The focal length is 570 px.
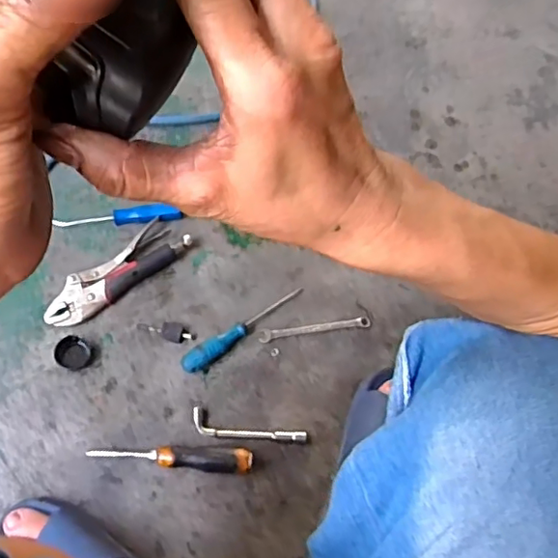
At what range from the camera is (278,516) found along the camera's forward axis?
2.266 ft

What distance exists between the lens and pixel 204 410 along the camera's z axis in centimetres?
72.6

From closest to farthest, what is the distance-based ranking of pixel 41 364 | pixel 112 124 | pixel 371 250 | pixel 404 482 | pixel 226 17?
pixel 226 17 < pixel 112 124 < pixel 371 250 < pixel 404 482 < pixel 41 364

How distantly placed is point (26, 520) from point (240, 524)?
239mm

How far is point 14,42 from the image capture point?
0.157 m

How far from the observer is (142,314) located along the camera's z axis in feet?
2.547

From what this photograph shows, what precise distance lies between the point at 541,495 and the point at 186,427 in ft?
1.734

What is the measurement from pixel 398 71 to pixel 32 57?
95.5 centimetres

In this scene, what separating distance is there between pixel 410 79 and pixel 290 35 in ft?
2.904

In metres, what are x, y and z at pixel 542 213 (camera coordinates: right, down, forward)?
(0.423, -0.105, 0.921)

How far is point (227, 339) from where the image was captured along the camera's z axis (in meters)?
0.750

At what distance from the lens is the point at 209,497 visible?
689 millimetres

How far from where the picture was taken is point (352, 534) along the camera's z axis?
1.178 ft

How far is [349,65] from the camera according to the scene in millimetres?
1014

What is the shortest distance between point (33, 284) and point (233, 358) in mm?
289

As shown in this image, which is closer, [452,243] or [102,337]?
[452,243]

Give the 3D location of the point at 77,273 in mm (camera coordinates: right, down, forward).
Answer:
(-272, -7, 775)

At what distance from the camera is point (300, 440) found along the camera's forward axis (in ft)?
2.357

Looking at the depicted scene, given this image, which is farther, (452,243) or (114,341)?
(114,341)

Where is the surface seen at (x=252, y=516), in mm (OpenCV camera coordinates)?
(-32, 285, 687)

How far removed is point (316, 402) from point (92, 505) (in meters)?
0.297

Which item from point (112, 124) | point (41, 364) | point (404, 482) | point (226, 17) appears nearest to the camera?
point (226, 17)

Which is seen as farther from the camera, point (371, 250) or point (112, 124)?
point (371, 250)
